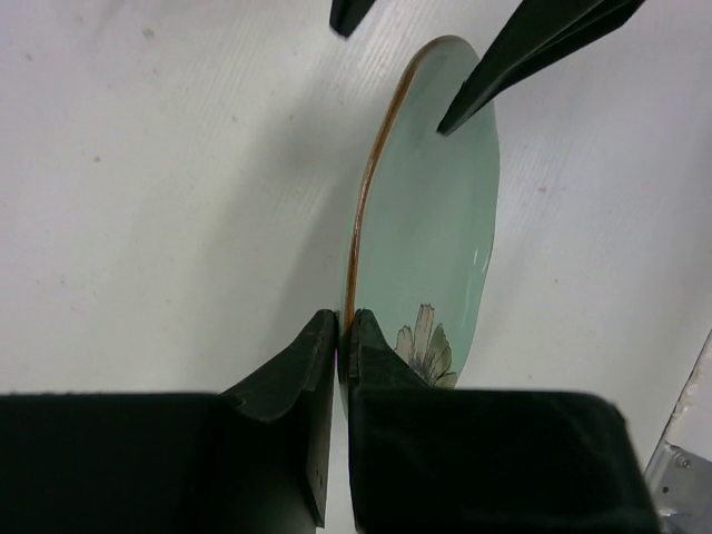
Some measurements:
Let me check the distance from the spot at x=673, y=78 to the spot at x=473, y=26.
A. 9.5 centimeters
B. 18.4 centimeters
C. 69.5 centimeters
D. 35.8 centimeters
B. 18.4 centimeters
Q: distance between the spot at x=174, y=388 and the spot at x=333, y=236?
A. 90.6 centimeters
B. 16.7 centimeters
C. 29.3 centimeters
D. 51.5 centimeters
B. 16.7 centimeters
Based on this photo, what's the distance between the spot at x=216, y=22 and the spot at x=61, y=193?
A. 8.2 centimeters
B. 16.5 centimeters
B. 16.5 centimeters
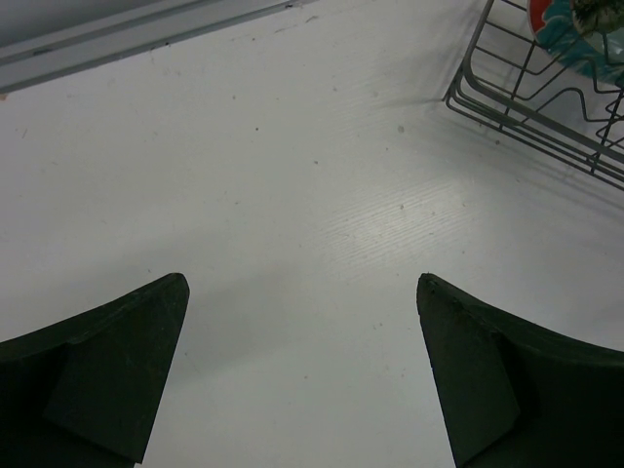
Let me check the distance from the spot at x=176, y=263 to the spot at x=261, y=34.
A. 25.1 centimeters
B. 3.1 centimeters
C. 12.4 centimeters
D. 6.2 centimeters
A. 25.1 centimeters
Q: distance between the spot at x=250, y=311 and the spot at x=229, y=87?
A. 15.0 centimeters
B. 9.8 centimeters
C. 23.0 centimeters
C. 23.0 centimeters
Based on this photo, what's the distance between the spot at x=11, y=315 and the spot at x=411, y=336?
A. 40.0 centimeters
B. 19.5 centimeters
A. 40.0 centimeters
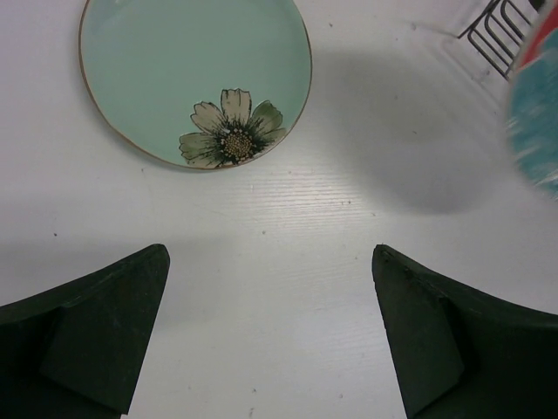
Let me check the distance from the spot at x=181, y=336 to the spot at x=506, y=34.
A. 47.8 centimeters
B. 22.7 centimeters
A. 47.8 centimeters
Q: distance between the spot at x=238, y=110 and the spot at x=168, y=286?
A. 3.7 centimeters
B. 1.7 centimeters
C. 8.0 centimeters
D. 17.0 centimeters
D. 17.0 centimeters
Based on this photo, what's the distance between the spot at x=310, y=357 and the spot at x=443, y=292?
A. 7.8 centimeters
B. 14.6 centimeters
C. 27.2 centimeters
D. 50.8 centimeters
C. 27.2 centimeters
